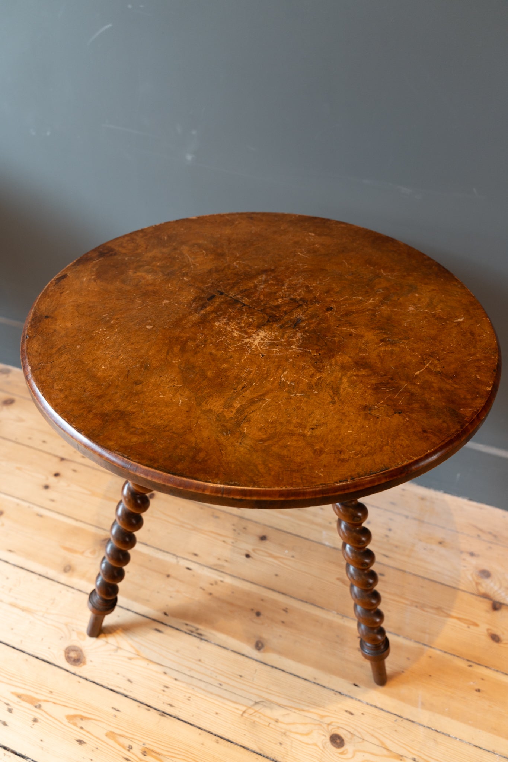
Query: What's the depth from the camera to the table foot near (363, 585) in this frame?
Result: 44.5 inches
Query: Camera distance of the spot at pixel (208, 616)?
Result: 53.4 inches
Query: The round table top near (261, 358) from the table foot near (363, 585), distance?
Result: 14.7 inches
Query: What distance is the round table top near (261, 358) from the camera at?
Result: 39.2 inches
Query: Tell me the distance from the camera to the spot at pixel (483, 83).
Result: 46.0 inches
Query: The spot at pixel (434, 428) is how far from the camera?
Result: 35.7 inches
